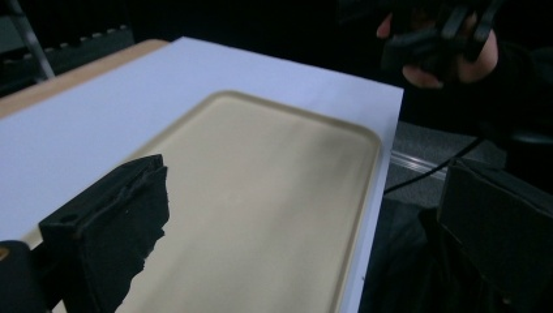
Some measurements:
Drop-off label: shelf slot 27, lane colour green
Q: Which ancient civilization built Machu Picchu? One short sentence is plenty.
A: Machu Picchu was built by the Inca.
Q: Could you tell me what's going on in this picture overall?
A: A shallow beige tray with nothing in it rests on a white tabletop, seen between two dark gripper fingers. In the dim background, a hand is holding a dark device near the far corner of the table.
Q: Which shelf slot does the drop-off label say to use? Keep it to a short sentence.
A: The label says to use shelf slot 27.
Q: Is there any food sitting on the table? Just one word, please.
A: No
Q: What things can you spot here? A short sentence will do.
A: I can see a beige tray, a white table, dark gripper fingers, a hand holding a dark device, and a cable.
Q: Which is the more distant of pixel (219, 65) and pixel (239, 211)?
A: The farther one is pixel (219, 65).
